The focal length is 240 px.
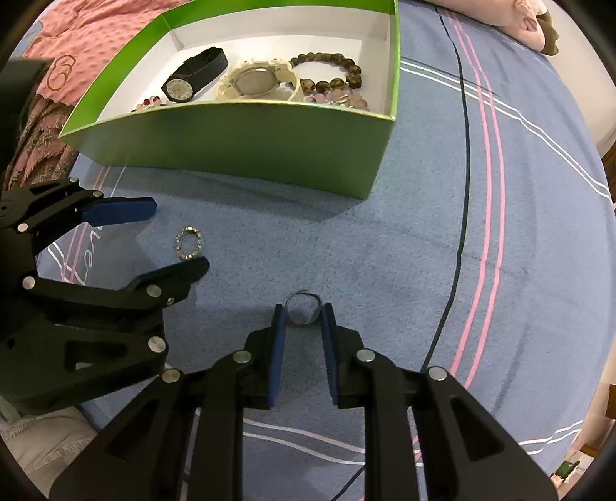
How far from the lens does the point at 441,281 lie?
12.6 centimetres

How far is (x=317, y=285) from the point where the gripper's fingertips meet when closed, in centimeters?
1.9

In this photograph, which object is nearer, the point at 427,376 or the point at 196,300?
the point at 427,376

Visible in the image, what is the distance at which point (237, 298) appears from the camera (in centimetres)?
13.8

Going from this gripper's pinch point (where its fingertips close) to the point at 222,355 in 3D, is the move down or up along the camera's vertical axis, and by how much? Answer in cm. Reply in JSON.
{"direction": "down", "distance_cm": 2.8}

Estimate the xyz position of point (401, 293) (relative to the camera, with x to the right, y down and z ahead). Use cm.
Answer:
(5.7, 2.4, 12.8)

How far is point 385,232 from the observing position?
0.136 m

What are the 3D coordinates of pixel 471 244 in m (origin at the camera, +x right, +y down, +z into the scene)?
(0.110, -0.005, 0.128)

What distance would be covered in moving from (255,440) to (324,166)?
174 millimetres

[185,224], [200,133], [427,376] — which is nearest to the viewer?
[427,376]

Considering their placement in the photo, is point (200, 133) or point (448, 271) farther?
point (448, 271)

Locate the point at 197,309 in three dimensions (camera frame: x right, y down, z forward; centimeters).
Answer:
(-6.9, 3.8, 14.0)

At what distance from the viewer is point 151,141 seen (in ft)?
0.385

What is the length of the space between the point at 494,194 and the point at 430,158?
0.194 feet

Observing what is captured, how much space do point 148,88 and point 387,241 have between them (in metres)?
0.317

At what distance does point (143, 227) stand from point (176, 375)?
139 mm

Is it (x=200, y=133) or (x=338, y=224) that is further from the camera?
(x=338, y=224)

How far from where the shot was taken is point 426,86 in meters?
0.153

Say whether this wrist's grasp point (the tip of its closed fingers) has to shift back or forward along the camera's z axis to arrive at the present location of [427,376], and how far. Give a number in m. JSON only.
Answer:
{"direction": "back", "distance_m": 0.064}

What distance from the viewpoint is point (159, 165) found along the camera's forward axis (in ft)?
0.520

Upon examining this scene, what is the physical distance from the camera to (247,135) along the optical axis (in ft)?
0.329

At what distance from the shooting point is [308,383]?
125mm

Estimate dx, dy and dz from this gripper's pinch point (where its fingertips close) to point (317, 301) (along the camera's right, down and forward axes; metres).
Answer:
(0.006, -0.008, 0.004)

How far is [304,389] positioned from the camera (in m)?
0.124

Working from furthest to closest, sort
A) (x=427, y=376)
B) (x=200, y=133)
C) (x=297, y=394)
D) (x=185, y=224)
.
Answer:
(x=185, y=224)
(x=297, y=394)
(x=200, y=133)
(x=427, y=376)

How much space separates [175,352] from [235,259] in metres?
0.080

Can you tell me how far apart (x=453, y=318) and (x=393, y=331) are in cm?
4.1
